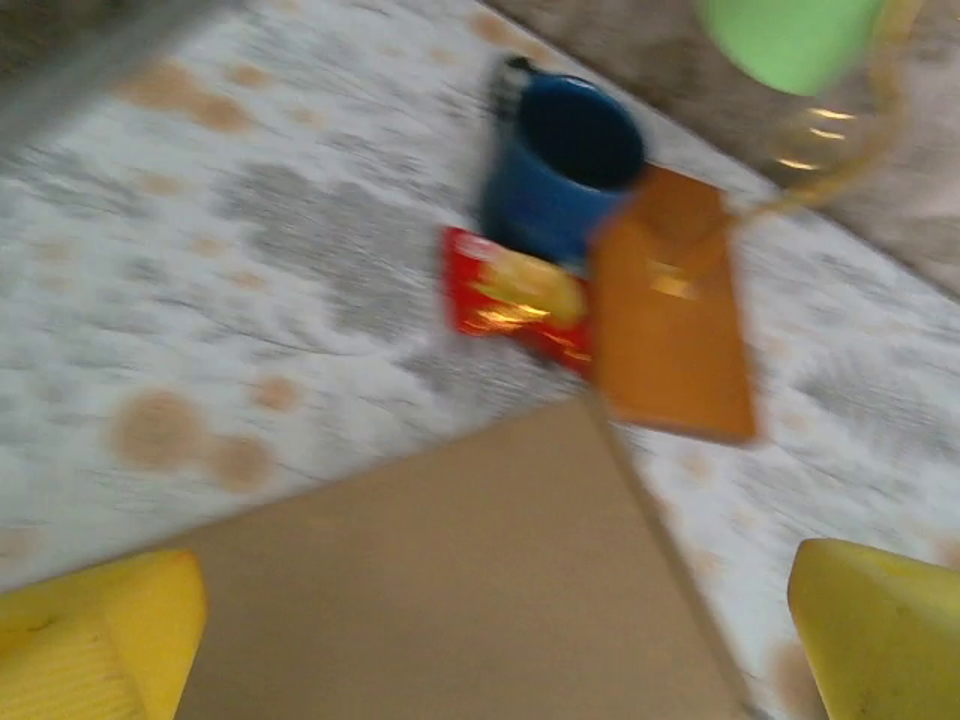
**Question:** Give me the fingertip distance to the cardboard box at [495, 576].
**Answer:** 5.9 inches

